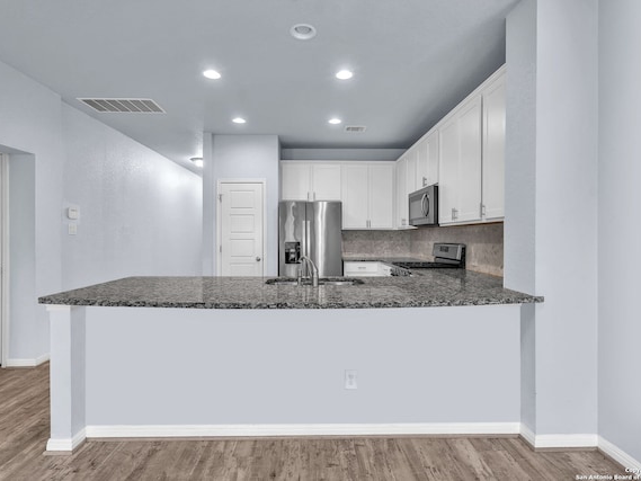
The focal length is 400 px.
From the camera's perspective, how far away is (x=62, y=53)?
116 inches

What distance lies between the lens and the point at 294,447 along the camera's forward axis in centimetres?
225

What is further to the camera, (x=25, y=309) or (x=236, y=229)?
(x=236, y=229)

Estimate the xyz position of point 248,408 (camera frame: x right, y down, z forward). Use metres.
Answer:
(-0.42, 0.98, 2.36)

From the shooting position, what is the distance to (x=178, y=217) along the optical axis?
7.40m

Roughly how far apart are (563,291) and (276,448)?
179cm

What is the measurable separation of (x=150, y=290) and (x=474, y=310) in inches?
75.6

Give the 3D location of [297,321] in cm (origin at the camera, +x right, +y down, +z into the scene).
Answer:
(-13, 48, 238)

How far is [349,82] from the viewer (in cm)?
347

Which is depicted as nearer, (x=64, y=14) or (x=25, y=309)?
(x=64, y=14)

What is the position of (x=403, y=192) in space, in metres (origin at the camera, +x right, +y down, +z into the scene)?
(1.04, -0.61, 5.11)

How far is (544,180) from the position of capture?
2.20 meters

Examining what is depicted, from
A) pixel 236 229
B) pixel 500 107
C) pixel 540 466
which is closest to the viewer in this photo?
pixel 540 466

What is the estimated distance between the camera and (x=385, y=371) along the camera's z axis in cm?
239

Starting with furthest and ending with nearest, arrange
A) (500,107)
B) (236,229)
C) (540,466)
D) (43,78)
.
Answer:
(236,229) > (43,78) > (500,107) > (540,466)

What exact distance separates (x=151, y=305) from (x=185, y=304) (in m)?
0.17

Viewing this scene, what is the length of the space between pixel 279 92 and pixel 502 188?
84.0 inches

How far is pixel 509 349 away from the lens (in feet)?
7.95

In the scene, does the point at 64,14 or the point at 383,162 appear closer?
the point at 64,14

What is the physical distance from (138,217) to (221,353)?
13.5ft

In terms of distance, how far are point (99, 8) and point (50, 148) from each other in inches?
77.3

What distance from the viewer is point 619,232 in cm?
208

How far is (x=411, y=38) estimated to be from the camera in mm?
2752
